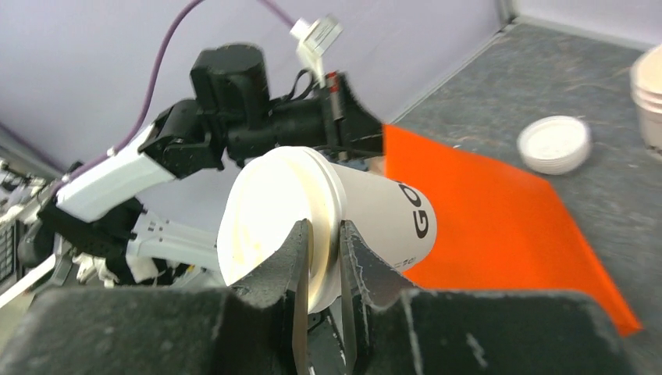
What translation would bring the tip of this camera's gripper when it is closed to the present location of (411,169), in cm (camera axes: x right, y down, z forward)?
(8.9, -3.7, 21.0)

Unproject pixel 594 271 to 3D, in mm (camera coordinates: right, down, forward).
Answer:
(308, 96, 389)

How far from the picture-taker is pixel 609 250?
0.436 m

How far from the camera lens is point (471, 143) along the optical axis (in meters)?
0.660

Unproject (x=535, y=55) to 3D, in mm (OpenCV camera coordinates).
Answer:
(426, -276, 692)

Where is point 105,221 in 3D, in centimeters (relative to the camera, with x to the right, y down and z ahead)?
(-31.8, 4.7, 47.7)

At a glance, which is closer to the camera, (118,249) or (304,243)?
(304,243)

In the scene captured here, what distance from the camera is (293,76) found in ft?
2.499

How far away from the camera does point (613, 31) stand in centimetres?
61.1

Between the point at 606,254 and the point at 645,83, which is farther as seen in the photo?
the point at 606,254

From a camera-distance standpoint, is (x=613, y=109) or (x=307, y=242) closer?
(x=307, y=242)

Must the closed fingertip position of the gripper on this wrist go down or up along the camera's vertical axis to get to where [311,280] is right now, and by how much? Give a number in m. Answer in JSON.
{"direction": "down", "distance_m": 0.023}

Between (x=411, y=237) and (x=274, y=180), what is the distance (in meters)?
0.088

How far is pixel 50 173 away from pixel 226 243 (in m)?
0.727

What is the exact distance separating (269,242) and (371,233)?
0.163 ft

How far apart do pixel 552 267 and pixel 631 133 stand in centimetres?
30.8

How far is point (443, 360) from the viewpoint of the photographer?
3.0 cm

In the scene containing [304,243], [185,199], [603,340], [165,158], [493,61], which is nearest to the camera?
[603,340]

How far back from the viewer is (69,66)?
61.6 cm

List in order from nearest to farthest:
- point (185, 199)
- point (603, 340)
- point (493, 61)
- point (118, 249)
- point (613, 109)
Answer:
point (603, 340)
point (118, 249)
point (613, 109)
point (493, 61)
point (185, 199)

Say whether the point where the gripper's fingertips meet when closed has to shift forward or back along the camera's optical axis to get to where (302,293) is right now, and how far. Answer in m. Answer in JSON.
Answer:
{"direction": "back", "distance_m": 0.059}

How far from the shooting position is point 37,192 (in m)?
0.673

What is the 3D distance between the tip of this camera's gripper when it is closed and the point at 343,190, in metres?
0.019

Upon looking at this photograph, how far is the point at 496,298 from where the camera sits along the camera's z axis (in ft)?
0.109

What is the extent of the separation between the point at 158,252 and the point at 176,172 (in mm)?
203

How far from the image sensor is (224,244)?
17.4 cm

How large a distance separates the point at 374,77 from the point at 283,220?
740 mm
